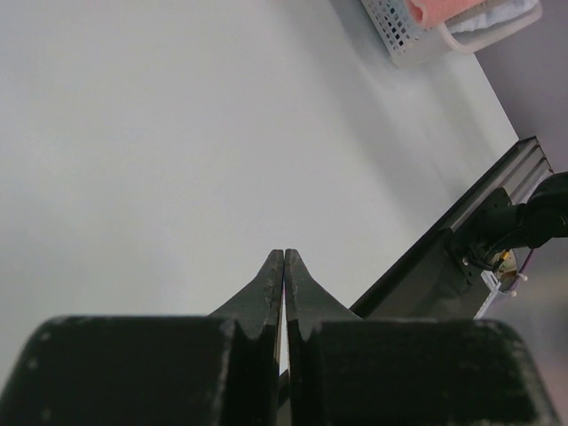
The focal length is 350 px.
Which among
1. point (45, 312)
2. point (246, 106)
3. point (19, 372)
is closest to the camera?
point (19, 372)

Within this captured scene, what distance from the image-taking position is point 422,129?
52.5 cm

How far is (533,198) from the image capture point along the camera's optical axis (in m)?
0.45

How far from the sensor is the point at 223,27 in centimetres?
38.0

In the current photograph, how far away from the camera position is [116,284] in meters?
0.27

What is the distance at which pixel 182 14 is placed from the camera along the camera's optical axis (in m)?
0.36

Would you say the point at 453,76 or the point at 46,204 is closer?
the point at 46,204

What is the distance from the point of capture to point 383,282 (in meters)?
0.42

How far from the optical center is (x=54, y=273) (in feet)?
0.84

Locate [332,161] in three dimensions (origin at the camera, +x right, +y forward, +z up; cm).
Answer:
(5.6, 41.8, 6.2)

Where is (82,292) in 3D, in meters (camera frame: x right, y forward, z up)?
(-0.155, 0.261, -0.061)

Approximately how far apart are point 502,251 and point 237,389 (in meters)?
0.60

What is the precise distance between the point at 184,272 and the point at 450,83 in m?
0.55

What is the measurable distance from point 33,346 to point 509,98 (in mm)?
843

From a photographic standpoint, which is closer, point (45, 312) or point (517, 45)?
point (45, 312)

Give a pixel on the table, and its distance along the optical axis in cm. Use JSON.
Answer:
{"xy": [280, 195], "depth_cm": 37.0}

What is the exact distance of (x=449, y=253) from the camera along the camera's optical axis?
0.48 m

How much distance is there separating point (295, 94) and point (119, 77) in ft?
0.62
